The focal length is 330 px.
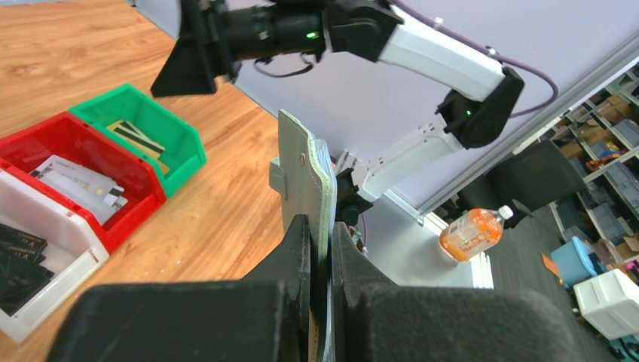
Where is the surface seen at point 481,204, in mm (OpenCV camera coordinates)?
(1141, 148, 2359)

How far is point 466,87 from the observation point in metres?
0.45

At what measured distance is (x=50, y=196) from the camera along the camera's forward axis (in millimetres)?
378

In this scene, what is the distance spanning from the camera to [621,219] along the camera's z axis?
389.0 centimetres

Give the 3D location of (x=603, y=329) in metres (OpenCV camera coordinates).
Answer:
(2.600, 1.361, 3.009)

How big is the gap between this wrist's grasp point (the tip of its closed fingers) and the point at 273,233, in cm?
49.7

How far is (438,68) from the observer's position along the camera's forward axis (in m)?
0.42

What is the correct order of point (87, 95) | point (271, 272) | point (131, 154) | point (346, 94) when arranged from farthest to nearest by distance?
point (346, 94), point (87, 95), point (131, 154), point (271, 272)

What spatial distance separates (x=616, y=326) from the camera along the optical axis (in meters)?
2.94

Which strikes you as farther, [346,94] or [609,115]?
[609,115]

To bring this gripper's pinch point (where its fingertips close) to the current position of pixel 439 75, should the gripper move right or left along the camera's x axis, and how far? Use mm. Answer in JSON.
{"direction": "right", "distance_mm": 153}

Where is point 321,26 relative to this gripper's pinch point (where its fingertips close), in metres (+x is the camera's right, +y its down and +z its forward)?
(-0.004, -0.198, 0.220)

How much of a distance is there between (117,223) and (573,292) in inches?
168.58

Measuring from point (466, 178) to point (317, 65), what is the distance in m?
0.49

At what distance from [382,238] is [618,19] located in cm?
64.4

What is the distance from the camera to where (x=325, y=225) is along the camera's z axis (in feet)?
0.42

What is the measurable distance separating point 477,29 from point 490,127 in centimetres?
33.0

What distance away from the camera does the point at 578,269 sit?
339.4cm

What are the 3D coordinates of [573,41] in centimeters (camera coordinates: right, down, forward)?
(50.4, -29.1, 65.4)

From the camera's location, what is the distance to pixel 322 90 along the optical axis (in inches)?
34.43

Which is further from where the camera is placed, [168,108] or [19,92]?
[168,108]

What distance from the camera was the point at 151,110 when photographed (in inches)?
22.18

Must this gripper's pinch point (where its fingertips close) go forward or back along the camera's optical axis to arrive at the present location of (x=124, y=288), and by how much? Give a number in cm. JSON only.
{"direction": "back", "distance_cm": 11.5}

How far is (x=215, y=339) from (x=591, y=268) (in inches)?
173.21

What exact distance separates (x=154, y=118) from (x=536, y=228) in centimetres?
463.7

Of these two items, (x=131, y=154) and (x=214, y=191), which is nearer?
(x=131, y=154)

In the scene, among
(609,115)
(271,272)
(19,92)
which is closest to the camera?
(271,272)
